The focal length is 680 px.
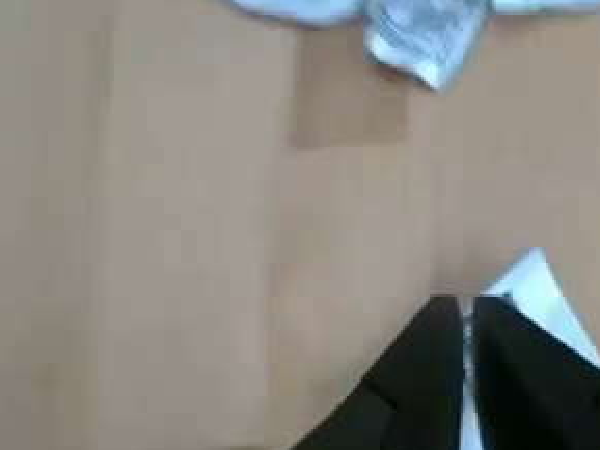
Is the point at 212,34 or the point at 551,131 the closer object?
the point at 551,131

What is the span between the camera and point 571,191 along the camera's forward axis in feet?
0.505

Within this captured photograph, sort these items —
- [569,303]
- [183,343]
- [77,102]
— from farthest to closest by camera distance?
[77,102] > [183,343] > [569,303]

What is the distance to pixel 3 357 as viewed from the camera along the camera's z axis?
0.609 feet

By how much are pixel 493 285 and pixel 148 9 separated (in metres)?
0.124

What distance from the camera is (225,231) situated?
176 millimetres

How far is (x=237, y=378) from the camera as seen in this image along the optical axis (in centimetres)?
16.7

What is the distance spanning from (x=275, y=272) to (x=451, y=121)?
5.8cm

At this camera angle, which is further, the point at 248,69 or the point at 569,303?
the point at 248,69

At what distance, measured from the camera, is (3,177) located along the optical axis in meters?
0.198

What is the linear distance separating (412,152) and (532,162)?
3.0cm

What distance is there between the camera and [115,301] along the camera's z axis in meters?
0.180

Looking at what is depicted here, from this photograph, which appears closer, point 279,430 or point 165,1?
point 279,430

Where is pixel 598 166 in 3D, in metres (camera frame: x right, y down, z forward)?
(0.072, -0.014, 0.154)

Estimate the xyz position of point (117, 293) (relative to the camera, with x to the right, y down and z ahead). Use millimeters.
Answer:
(-45, 17, 181)

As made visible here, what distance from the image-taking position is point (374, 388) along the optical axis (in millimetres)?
73

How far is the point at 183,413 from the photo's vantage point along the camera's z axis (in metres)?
0.169

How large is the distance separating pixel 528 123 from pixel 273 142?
6.6cm

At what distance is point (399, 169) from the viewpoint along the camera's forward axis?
167 mm

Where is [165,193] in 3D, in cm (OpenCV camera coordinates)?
(-3.4, -0.8, 18.3)

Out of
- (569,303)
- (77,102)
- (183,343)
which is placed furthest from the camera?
(77,102)

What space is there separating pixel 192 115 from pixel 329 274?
5.9cm

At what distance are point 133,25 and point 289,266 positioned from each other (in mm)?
85
